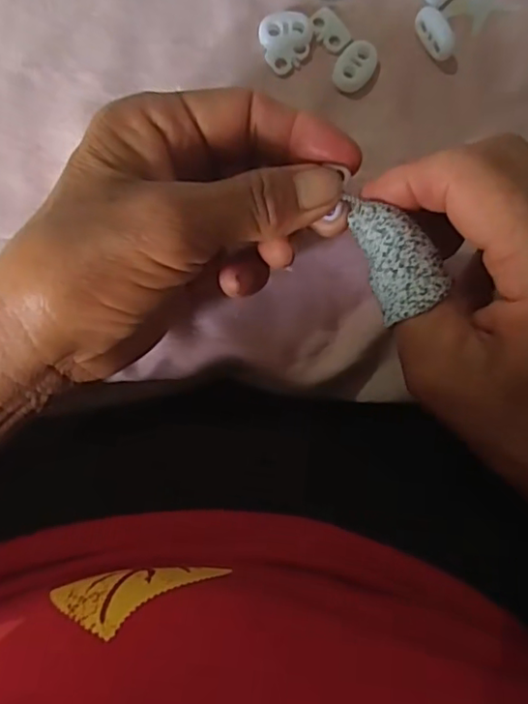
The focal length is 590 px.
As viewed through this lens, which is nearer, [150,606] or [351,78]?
[150,606]

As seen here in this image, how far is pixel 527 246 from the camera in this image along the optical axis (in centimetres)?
16.0

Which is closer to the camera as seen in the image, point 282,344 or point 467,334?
point 467,334

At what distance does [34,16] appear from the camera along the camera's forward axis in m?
0.248

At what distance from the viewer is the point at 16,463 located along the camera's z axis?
25.8 cm

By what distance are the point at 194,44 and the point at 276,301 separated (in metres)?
0.113

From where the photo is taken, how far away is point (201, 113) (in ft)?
0.653

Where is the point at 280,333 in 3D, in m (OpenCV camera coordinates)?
(0.007, -0.008, 0.248)

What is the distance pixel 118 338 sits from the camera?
19.2cm

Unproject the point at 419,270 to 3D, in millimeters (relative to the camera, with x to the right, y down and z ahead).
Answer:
(49, -26, 187)

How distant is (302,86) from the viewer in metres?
0.255

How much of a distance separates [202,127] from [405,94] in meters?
0.106

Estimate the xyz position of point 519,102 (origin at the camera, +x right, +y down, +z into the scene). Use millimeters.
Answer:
(112, -109, 259)

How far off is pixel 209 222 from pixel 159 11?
0.418 ft

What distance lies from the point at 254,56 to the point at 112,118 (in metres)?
0.091

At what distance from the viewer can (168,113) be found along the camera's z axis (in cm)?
19.4

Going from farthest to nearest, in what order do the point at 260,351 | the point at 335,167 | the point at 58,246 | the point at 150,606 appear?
the point at 260,351, the point at 335,167, the point at 58,246, the point at 150,606

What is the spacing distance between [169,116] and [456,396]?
0.130m

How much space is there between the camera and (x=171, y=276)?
0.182 m

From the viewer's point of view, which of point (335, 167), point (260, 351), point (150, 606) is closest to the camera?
point (150, 606)

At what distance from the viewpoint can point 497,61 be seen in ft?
0.851

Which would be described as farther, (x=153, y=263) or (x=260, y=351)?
(x=260, y=351)

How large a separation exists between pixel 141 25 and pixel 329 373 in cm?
16.6
